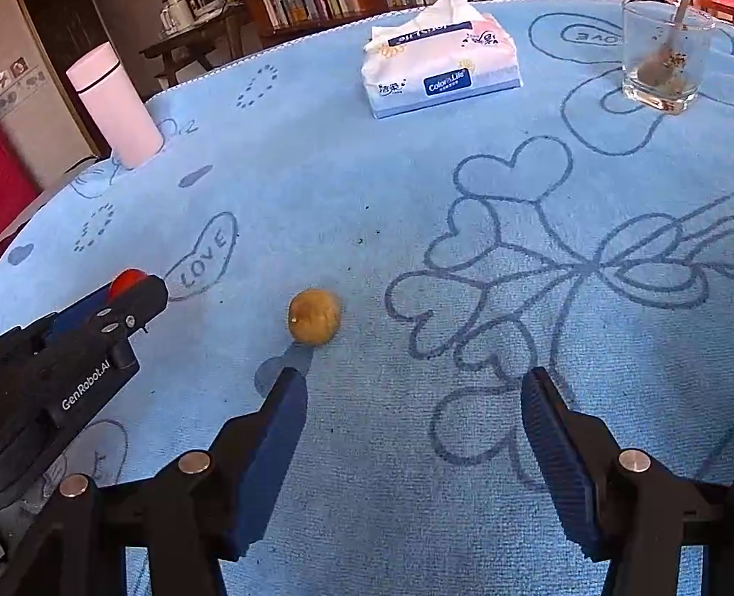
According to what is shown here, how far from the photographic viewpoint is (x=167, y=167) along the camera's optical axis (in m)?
0.416

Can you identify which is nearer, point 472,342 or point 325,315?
point 472,342

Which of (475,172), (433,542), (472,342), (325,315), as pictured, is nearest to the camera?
(433,542)

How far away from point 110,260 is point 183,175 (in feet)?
0.362

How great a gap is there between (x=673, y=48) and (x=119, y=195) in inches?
20.26

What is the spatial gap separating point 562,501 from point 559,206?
178 millimetres

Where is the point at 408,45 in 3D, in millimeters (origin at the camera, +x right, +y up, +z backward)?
(30, 200, -306)

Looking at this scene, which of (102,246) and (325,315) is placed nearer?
(325,315)

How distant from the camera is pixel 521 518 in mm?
134

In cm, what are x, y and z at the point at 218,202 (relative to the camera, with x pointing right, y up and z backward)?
(-12.0, 7.4, -32.9)

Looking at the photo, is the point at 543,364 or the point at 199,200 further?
the point at 199,200

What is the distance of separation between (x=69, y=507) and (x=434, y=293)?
0.178 m

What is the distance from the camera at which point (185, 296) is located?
0.898ft

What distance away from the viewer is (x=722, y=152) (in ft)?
0.643

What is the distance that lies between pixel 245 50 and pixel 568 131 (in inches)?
83.90

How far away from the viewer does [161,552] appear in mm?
57

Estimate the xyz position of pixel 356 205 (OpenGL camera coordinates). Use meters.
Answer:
(-0.007, 0.058, -0.272)

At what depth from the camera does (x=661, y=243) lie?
0.591ft

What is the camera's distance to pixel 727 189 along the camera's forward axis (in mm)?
181

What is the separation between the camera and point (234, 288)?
26.2cm

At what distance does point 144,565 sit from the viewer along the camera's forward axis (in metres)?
0.160

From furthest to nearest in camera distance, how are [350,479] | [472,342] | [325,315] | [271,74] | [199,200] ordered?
[271,74]
[199,200]
[325,315]
[472,342]
[350,479]

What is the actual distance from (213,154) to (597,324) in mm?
369
